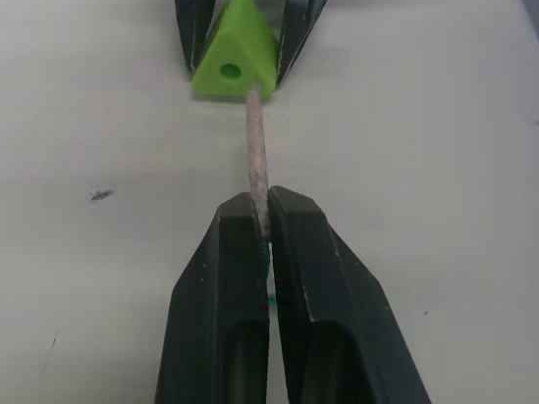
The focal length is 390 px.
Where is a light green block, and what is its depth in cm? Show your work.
Location: (239, 60)
Endpoints: (209, 36), (276, 62)
Apparent size = √((276 - 209)² + (62 - 36)²) = 72 px
Physical size ≈ 2.6 cm
Distance = focal length × physical size / apparent size = 390 × 2.6 / 72 = 14.1 cm
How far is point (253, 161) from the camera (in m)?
0.11
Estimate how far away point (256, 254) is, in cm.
6.7
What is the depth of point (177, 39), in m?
0.16
